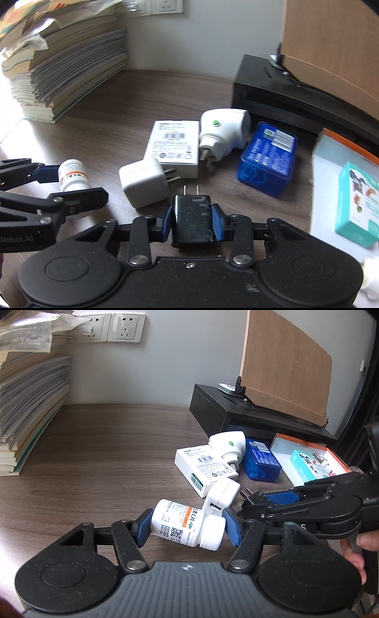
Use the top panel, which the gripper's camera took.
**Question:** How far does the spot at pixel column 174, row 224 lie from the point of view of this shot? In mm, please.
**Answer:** 120 millimeters

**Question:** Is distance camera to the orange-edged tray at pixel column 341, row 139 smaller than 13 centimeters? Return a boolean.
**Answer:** false

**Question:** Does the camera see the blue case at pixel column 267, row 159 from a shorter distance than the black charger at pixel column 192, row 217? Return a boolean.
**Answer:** false

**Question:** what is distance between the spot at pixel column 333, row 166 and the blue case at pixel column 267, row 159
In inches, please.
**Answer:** 5.6 inches

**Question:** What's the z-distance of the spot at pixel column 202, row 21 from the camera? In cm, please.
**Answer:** 31.2 centimeters

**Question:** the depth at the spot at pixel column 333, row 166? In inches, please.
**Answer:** 8.2 inches

